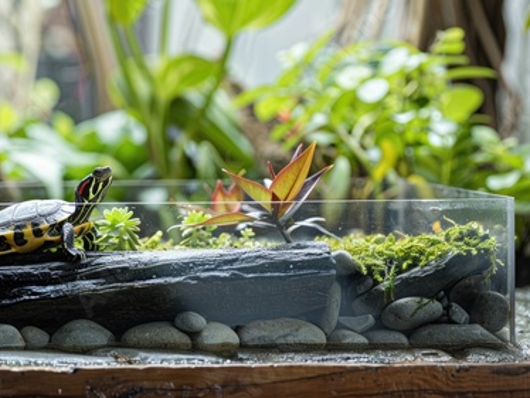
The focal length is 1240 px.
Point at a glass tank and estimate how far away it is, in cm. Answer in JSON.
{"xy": [177, 272], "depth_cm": 108.7}
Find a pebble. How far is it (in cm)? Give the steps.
Pixel: (454, 336)
Endpoints: (410, 334), (503, 343)
Apparent span = sqrt((503 - 410)**2 + (343 - 334)**2) = 93 px
Real span ~ 8.3 cm
Distance from the camera = focal length * real span / apparent span = 1240 * 8.3 / 93 = 110.7 cm
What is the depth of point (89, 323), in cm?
108.7
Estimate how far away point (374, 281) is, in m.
1.109
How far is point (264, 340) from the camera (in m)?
1.082
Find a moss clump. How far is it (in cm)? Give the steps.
Pixel: (414, 249)
Endpoints: (333, 249), (496, 242)
Apparent span = sqrt((496 - 333)**2 + (249 - 242)**2) = 163 px
Real span ~ 14.7 cm
Distance from the camera = focal length * real span / apparent span = 1240 * 14.7 / 163 = 111.8 cm
